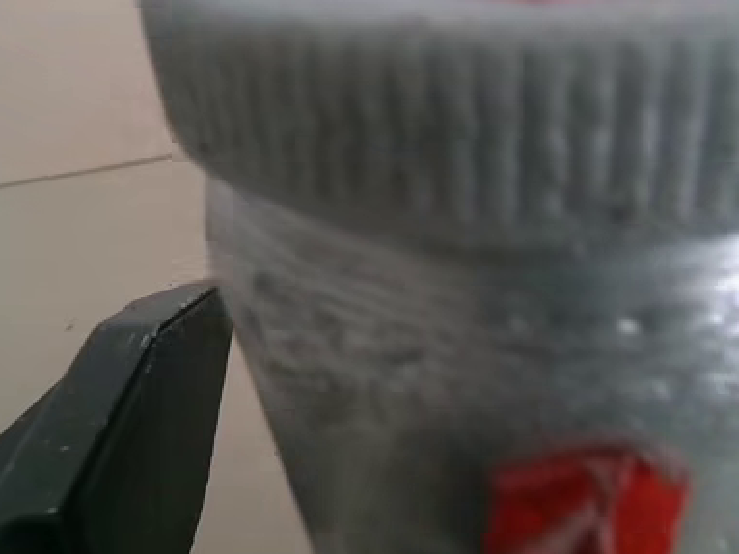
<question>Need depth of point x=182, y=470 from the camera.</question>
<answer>0.078 m</answer>
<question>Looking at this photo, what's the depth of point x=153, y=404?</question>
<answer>0.072 m</answer>
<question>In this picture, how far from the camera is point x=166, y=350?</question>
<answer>0.075 m</answer>
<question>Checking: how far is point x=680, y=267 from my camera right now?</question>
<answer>0.052 m</answer>
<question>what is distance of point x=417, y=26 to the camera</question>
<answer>0.047 m</answer>
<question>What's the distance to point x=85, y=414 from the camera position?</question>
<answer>0.066 m</answer>
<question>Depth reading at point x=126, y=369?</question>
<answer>0.071 m</answer>
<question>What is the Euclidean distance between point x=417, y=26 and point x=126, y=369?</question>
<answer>0.042 m</answer>
